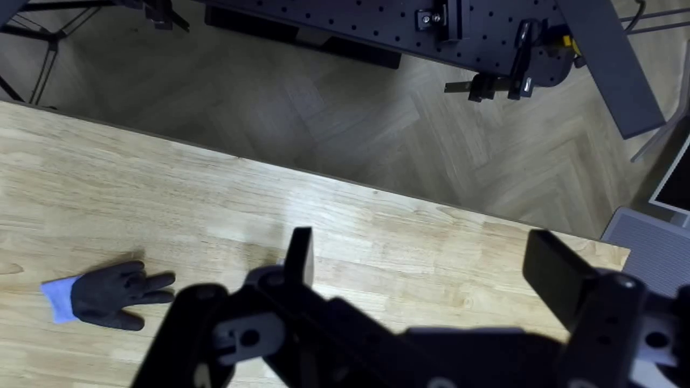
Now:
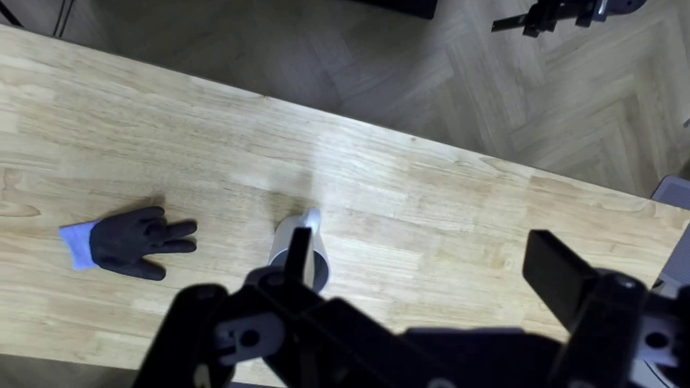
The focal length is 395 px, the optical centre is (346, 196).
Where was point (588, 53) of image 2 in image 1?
[541, 97]
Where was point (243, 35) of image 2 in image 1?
[221, 84]
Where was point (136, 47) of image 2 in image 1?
[116, 95]
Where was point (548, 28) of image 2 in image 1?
[488, 96]
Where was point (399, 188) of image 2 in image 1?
[364, 236]
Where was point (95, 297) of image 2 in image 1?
[74, 348]
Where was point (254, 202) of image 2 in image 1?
[230, 253]
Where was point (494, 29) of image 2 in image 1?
[446, 90]
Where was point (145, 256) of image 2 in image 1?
[125, 308]
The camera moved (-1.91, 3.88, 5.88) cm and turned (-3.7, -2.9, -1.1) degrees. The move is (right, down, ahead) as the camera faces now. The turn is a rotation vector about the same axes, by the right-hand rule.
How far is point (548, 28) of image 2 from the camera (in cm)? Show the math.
In image 1: (488, 96)
Lens distortion: small
Without the rotation = (488, 96) rotated by (3.7, 2.9, 1.1) degrees = (516, 69)
Shift in y = 69 - 28 = 41 px
Pixels from centre = 69 - 196 = -127 px
Depth = (focal length * move down - pixels from centre * move ahead) / shift = (395 * 3.88 - (-127) * 5.88) / 41 = (1532.6 - (-746.76)) / 41 = 2279.36 / 41 = 55.6 cm
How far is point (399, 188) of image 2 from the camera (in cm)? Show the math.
In image 1: (364, 236)
Lens distortion: small
Without the rotation = (364, 236) rotated by (3.7, 2.9, 1.1) degrees = (383, 211)
Shift in y = 211 - 188 = 23 px
Pixels from centre = 211 - 196 = 15 px
Depth = (focal length * move down - pixels from centre * move ahead) / shift = (395 * 3.88 - 15 * 5.88) / 23 = (1532.6 - 88.2) / 23 = 1444.4 / 23 = 62.8 cm
